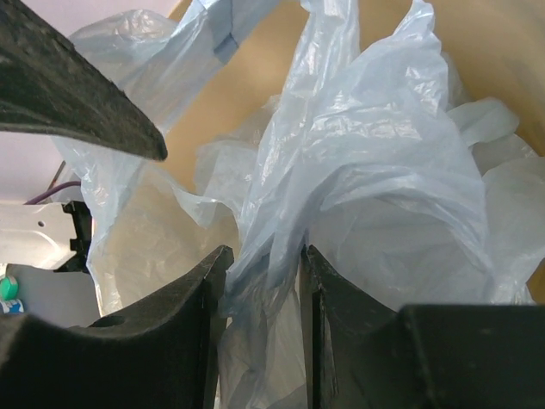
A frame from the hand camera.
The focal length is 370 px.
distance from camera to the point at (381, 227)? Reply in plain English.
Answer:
The estimated depth of the point at (381, 227) from the camera is 13.6 cm.
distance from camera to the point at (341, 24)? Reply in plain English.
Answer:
The estimated depth of the point at (341, 24) from the camera is 12.8 cm.
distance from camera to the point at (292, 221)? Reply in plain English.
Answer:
The estimated depth of the point at (292, 221) from the camera is 12.2 cm.
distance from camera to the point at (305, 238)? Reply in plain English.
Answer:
The estimated depth of the point at (305, 238) from the camera is 13.2 cm.
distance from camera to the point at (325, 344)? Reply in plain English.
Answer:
The estimated depth of the point at (325, 344) from the camera is 7.6 cm.
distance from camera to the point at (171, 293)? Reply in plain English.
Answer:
The estimated depth of the point at (171, 293) from the camera is 9.3 cm.
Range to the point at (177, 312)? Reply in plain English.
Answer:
Looking through the camera, the point at (177, 312) is about 7.8 cm away.
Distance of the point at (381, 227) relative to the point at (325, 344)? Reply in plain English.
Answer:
Taking depth into account, the point at (325, 344) and the point at (381, 227) are 7.0 cm apart.
